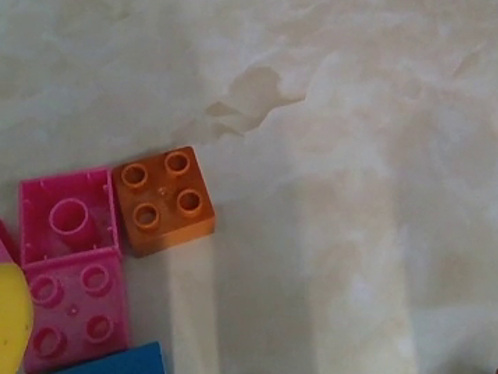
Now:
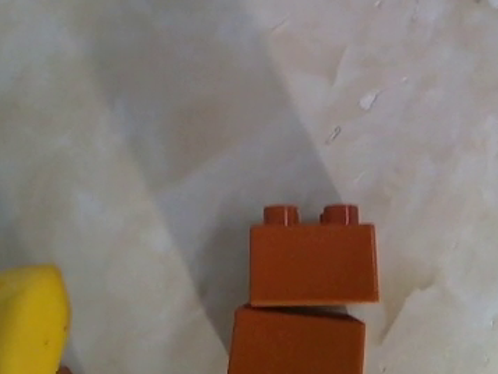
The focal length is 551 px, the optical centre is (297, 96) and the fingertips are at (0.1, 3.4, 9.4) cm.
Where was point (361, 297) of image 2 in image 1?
out of view
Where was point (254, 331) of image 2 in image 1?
out of view
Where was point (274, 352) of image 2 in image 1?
out of view
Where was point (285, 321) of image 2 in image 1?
out of view
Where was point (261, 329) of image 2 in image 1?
out of view
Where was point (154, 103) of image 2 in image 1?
[429, 240]
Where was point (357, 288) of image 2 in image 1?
out of view
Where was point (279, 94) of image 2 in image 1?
out of view
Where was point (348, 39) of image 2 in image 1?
out of view
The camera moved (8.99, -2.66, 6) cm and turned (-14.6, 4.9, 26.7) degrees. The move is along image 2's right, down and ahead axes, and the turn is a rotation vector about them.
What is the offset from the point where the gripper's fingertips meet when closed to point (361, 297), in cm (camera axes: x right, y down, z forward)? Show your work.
In image 1: out of view, so can't triangulate
Depth by eye ≈ 13.1 cm
Right of the camera = (x - centre x) × depth / focal length = (361 - 297) × 13.1 / 551 = 1.5 cm
Down from the camera = (y - centre y) × depth / focal length = (297 - 96) × 13.1 / 551 = 4.8 cm
Offset = (right, down, depth) - fingertips = (1.5, 4.8, 13.1) - (0.1, 3.4, 9.4) = (1.4, 1.4, 3.7) cm
Between the fingers? no
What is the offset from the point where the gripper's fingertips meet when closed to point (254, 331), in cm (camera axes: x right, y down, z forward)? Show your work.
In image 1: out of view, so can't triangulate
Depth by eye ≈ 12.9 cm
Right of the camera = (x - centre x) × depth / focal length = (254 - 297) × 12.9 / 551 = -1.0 cm
Down from the camera = (y - centre y) × depth / focal length = (331 - 96) × 12.9 / 551 = 5.5 cm
Offset = (right, down, depth) - fingertips = (-1.0, 5.5, 12.9) - (0.1, 3.4, 9.4) = (-1.1, 2.1, 3.5) cm
Between the fingers? no
